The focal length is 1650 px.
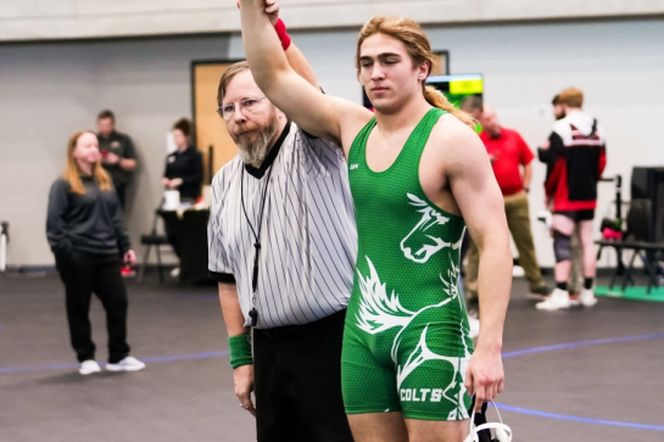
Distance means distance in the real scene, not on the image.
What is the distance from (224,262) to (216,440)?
373 cm

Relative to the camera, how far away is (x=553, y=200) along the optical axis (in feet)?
52.7

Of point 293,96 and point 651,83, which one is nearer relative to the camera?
point 293,96

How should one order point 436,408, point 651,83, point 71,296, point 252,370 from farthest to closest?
point 651,83, point 71,296, point 252,370, point 436,408

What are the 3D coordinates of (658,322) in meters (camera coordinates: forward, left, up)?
(14.60, -2.89, -0.89)

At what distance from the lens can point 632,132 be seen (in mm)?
20295

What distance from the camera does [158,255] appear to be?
20515mm

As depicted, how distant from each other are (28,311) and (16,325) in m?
1.48

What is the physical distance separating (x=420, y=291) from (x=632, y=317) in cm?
1073

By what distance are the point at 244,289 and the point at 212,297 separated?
12.7 metres

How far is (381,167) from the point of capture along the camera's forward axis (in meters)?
4.68

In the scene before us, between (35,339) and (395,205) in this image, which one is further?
(35,339)

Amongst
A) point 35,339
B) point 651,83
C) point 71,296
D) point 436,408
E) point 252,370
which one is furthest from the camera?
point 651,83

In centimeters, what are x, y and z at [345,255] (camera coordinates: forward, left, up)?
(506, -4, -10)

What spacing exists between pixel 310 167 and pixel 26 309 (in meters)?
12.6

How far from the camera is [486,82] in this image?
821 inches

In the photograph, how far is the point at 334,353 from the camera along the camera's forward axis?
506 cm

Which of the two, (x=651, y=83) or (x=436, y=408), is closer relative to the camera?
(x=436, y=408)

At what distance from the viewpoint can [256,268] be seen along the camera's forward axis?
5164mm

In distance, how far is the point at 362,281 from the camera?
473cm

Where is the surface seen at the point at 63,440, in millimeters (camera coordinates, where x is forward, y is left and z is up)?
(9067, 1475, -1206)

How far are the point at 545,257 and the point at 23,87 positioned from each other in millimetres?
7611

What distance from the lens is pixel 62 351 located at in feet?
44.0
